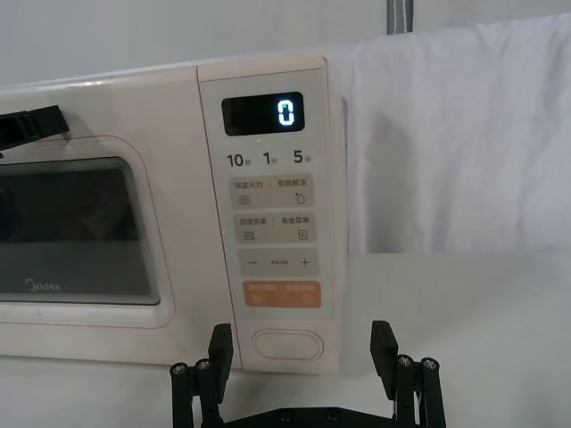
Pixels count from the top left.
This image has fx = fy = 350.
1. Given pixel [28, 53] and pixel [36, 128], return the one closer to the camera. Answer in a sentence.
Between pixel [28, 53] and pixel [36, 128], the one closer to the camera is pixel [36, 128].
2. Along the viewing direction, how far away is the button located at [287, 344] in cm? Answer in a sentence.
The estimated depth of the button located at [287, 344] from the camera is 27.6 centimeters.
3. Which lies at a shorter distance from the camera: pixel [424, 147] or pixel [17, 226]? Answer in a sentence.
For pixel [424, 147] versus pixel [17, 226], closer to the camera is pixel [17, 226].
